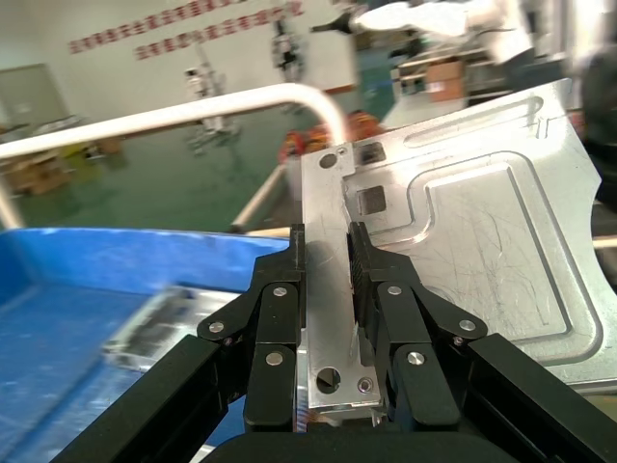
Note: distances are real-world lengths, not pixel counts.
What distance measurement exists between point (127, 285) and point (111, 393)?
0.634 feet

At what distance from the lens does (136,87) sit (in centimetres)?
505.7

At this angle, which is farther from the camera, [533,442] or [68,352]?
[68,352]

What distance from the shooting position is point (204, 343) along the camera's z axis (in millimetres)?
102

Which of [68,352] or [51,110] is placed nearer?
[68,352]

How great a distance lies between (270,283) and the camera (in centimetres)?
13.1

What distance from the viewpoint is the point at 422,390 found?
0.09 metres

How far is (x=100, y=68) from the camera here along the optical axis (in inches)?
198.61

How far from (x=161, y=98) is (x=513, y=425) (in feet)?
18.14

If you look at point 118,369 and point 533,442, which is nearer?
point 533,442

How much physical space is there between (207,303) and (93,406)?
0.15 metres

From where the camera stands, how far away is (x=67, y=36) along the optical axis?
4.94 metres

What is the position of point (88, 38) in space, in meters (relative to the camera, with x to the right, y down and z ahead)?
(-2.597, -2.278, 4.901)

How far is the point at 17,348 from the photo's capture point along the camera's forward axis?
0.44m

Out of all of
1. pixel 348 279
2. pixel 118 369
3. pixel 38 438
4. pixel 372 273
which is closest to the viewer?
pixel 372 273

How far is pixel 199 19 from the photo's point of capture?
4.57 meters

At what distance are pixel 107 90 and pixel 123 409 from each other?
19.329 feet

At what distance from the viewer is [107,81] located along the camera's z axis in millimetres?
5092

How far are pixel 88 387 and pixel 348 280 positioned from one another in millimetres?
334

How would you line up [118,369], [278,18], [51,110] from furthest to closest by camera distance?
[51,110]
[278,18]
[118,369]

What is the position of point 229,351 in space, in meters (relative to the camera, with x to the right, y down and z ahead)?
(-0.020, 0.030, 0.106)

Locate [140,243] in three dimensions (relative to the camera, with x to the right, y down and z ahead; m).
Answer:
(-0.210, 0.015, 0.520)

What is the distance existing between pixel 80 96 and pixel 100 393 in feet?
19.23
